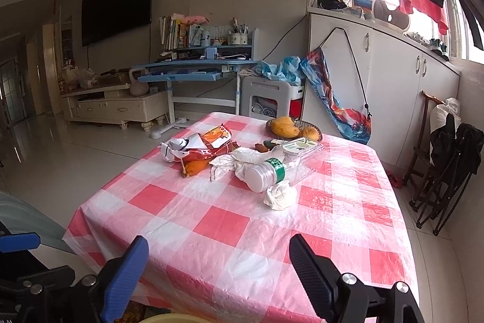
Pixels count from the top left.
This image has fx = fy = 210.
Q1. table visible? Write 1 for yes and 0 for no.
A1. 1

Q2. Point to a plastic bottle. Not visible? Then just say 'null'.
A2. (272, 171)

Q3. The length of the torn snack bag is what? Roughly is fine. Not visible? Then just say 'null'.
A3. A ruler laid along the torn snack bag would read about 131 mm.

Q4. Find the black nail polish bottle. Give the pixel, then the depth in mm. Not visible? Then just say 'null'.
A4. null

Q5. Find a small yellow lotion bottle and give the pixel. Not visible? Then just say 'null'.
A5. null

